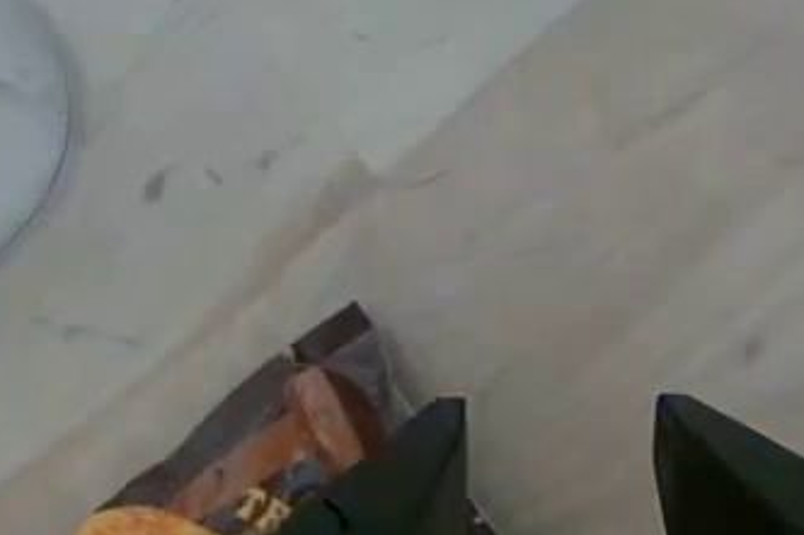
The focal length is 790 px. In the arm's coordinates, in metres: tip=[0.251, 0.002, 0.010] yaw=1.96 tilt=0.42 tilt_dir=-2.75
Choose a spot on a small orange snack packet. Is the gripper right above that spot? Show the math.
Small orange snack packet: at (224, 519)
Where the gripper would land: (542, 408)
Gap right in the image ~ -0.049 m
Gap up in the image ~ -0.016 m
Image right, in the arm's axes = (cos(yaw), sin(yaw)) = (cos(1.96), sin(1.96)) = (-0.379, 0.925)
Image up, in the arm's axes = (-sin(yaw), cos(yaw)) = (-0.925, -0.379)
Move = gap right * image right + gap up * image up = -0.049 * (-0.379, 0.925) + (-0.016) * (-0.925, -0.379) = (0.033, -0.039) m
Target = tip + move = (0.251, 0.002) + (0.033, -0.039) = (0.284, -0.037) m
Length of the move = sqrt(0.033**2 + (-0.039)**2) = 0.051 m
Lined up (within 0.02 m)? 0.051 >= 0.02, so no
